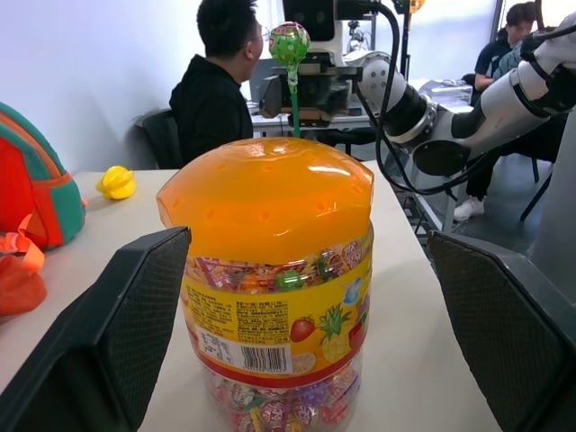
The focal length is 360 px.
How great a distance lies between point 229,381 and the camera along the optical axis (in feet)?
0.594

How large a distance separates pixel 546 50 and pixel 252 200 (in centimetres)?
31.7

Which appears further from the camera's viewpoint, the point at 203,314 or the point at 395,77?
the point at 395,77

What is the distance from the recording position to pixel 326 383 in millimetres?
181

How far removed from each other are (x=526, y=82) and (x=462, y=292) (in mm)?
330

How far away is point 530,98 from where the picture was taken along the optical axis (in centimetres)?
32.6

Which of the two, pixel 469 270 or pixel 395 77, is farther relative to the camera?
pixel 395 77

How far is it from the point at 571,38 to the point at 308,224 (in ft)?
1.002

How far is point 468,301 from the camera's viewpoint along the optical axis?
8.0cm

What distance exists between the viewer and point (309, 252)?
142 mm

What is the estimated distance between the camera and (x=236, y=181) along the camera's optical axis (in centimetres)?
14.9

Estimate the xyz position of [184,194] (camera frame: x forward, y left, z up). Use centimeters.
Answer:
(15.4, 4.5, 1.0)

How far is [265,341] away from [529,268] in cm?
11.3

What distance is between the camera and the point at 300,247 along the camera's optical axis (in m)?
0.140

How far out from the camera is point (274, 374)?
0.165 metres

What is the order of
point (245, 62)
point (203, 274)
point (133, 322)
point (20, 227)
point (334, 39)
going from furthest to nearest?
point (245, 62) → point (20, 227) → point (334, 39) → point (203, 274) → point (133, 322)

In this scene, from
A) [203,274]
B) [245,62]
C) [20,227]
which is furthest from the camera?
[245,62]

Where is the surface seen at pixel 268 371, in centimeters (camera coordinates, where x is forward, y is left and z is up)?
(16.4, 0.9, -7.2)

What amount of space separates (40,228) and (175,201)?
35.6cm

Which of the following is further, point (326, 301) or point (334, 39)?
point (334, 39)

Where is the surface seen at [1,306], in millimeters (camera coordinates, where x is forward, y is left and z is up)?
(325, 267, -83)

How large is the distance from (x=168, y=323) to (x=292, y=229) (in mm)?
66

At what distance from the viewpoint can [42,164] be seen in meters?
0.394
